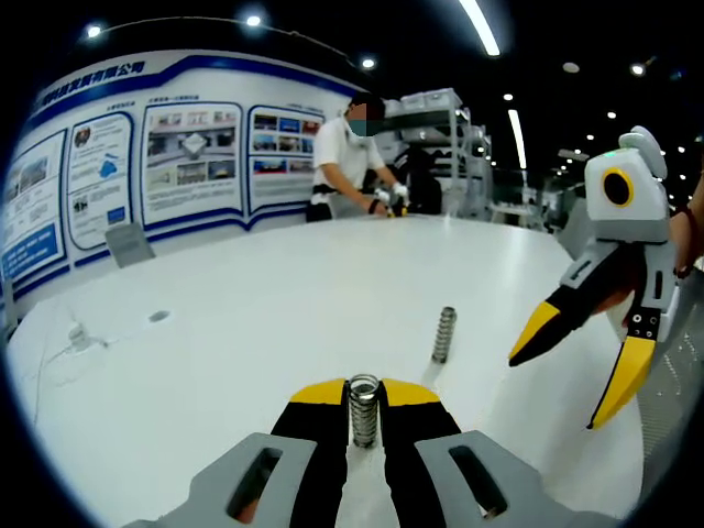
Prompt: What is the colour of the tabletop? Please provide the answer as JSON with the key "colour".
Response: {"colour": "white"}

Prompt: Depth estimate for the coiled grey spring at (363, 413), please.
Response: About 11.0 cm.

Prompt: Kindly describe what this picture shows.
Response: A gripper holds a coiled spring upright over a large table on which another spring rests, while a second gripper is at the right and a person works at the far side of the room.

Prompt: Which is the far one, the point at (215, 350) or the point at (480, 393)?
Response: The point at (215, 350).

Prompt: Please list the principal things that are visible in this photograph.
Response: Two springs, two grippers, a table, a person wearing a mask, wall display panels, shelving and ceiling lights are visible.

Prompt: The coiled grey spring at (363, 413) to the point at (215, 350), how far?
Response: About 19.6 cm.

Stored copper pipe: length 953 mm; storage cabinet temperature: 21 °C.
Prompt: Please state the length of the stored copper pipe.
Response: 953 mm

